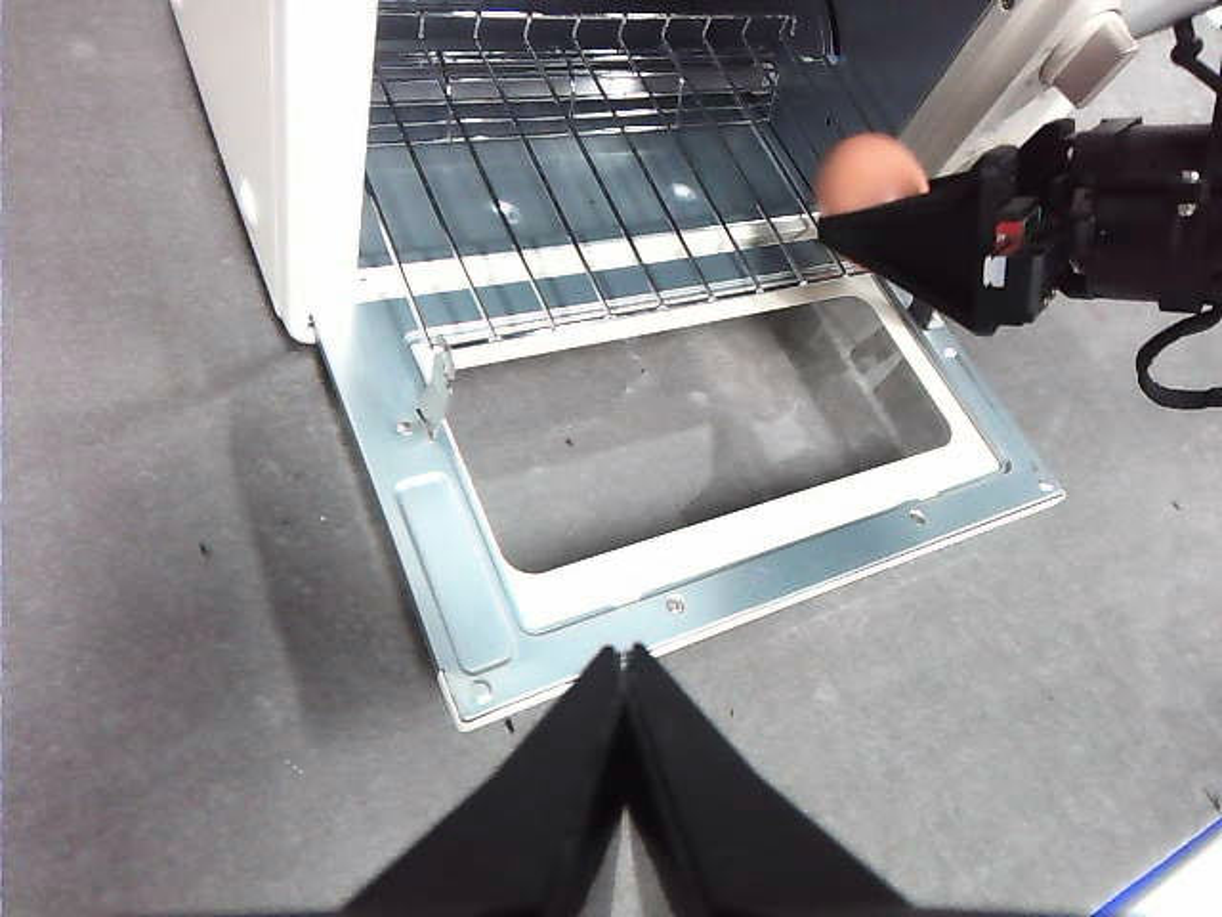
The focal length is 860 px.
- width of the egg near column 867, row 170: 4.5 centimeters
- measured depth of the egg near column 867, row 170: 38.6 centimeters
